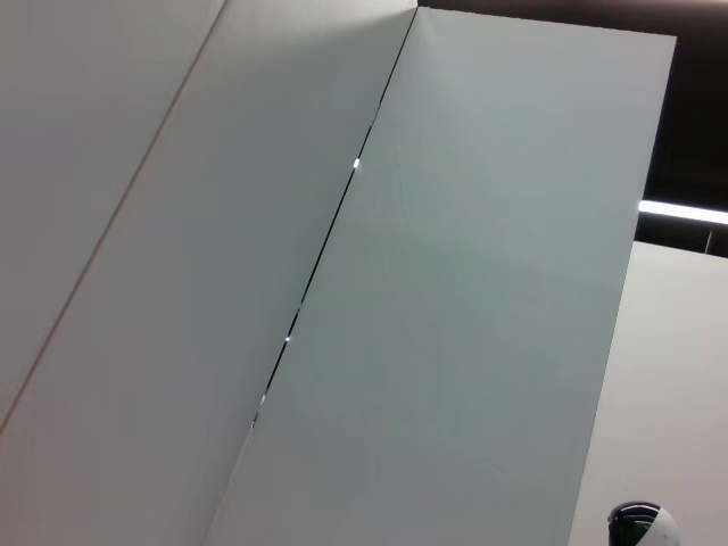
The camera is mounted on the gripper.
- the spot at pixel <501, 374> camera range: 848mm
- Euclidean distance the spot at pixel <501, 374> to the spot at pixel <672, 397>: 2111mm
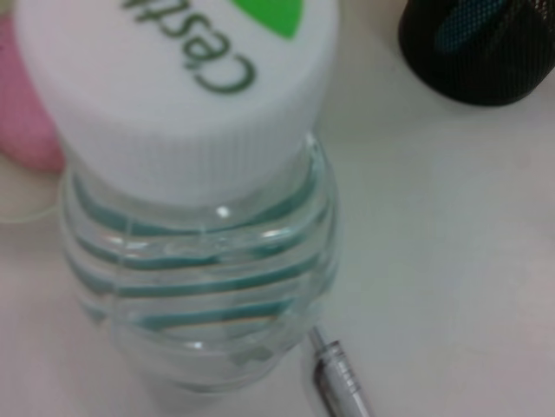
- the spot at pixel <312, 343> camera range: 219mm
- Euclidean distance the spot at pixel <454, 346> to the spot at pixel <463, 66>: 128mm
